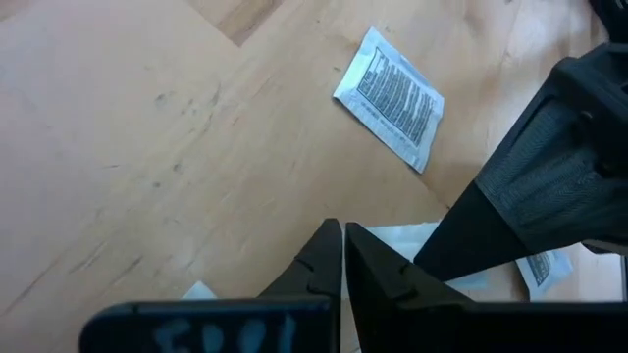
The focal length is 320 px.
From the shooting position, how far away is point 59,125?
0.258 ft

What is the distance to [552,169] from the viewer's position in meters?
0.096

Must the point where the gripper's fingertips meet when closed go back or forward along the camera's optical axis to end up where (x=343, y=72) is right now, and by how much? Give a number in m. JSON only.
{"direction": "forward", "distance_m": 0.027}

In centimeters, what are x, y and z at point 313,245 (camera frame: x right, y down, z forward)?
(-0.1, 1.8, 8.4)

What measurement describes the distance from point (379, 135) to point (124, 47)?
0.321ft

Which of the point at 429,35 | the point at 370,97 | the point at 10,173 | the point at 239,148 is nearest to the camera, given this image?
the point at 10,173

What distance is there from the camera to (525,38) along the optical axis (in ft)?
0.849

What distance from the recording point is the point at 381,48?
0.154 meters

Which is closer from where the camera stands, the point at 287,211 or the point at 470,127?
the point at 287,211

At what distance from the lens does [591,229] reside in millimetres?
88

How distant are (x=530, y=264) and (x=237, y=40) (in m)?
0.188

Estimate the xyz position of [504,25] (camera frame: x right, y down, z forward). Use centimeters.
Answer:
(14.5, -11.8, 24.2)

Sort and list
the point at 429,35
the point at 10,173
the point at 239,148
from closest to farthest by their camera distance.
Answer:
the point at 10,173
the point at 239,148
the point at 429,35

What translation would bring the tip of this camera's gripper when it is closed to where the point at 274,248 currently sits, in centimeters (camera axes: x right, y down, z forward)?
(-2.4, 0.3, -0.8)

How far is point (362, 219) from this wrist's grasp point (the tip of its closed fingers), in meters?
0.016

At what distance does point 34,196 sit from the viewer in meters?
0.073

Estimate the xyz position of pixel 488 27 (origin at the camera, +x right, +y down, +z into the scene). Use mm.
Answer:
(123, -109, 226)

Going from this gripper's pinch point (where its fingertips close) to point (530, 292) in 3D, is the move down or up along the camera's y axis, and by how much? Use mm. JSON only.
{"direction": "down", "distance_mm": 42}

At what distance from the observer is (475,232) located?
10.6cm

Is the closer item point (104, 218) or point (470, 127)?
point (104, 218)

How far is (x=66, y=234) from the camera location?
0.244 feet

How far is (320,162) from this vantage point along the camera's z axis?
0.391ft

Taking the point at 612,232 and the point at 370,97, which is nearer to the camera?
the point at 612,232

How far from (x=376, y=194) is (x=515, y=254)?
52 millimetres

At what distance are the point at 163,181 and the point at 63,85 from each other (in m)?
0.034

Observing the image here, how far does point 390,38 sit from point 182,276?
0.469 ft

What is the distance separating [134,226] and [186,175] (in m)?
0.019
